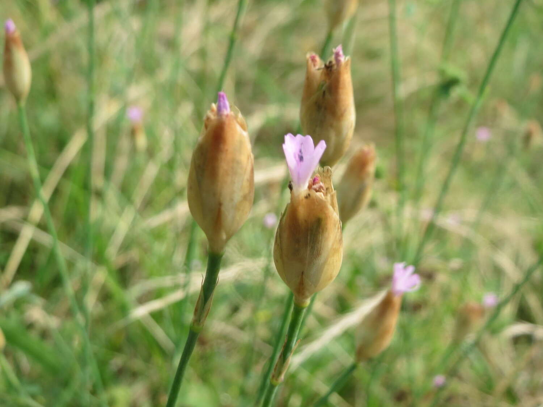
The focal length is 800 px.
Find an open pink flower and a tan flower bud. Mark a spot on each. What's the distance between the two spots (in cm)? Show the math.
Open pink flower: pixel (302, 158), depth ≈ 7.6 cm
Tan flower bud: pixel (221, 176), depth ≈ 7.3 cm
Difference in the image plane ≈ 0.8 cm
Depth difference = 7.6 - 7.3 = 0.3 cm
Total distance = sqrt(difference in the image plane^2 + depth difference^2) = sqrt(0.8^2 + 0.3^2) = 0.9 cm
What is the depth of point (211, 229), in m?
0.075
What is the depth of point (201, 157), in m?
0.073
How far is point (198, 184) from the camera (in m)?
0.075
